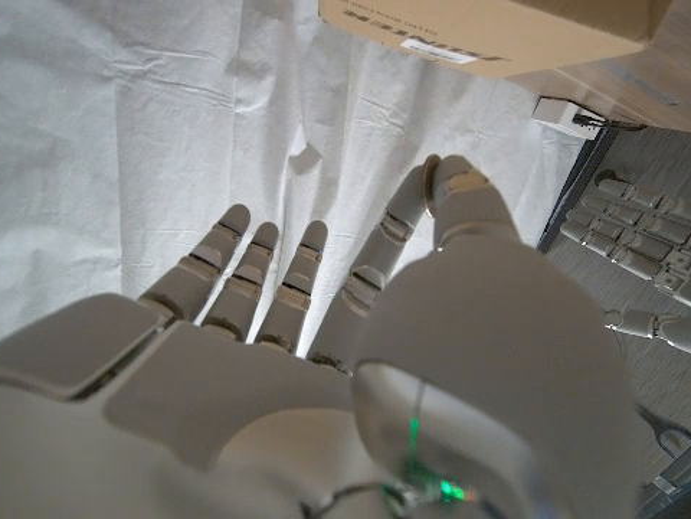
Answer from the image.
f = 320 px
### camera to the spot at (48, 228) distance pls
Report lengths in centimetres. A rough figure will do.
50

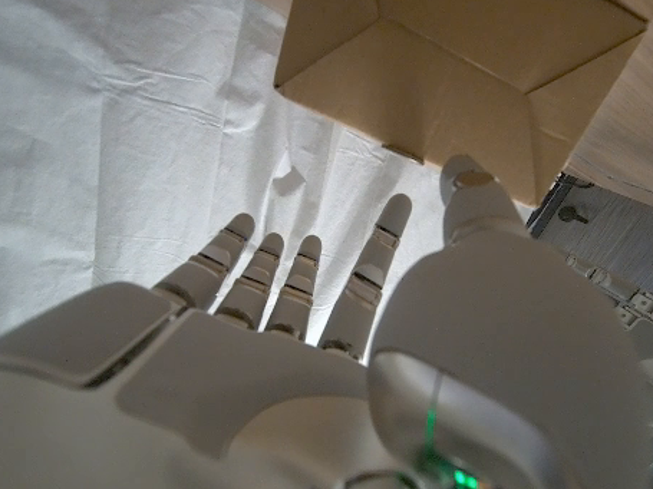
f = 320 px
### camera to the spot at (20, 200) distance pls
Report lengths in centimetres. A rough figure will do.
52

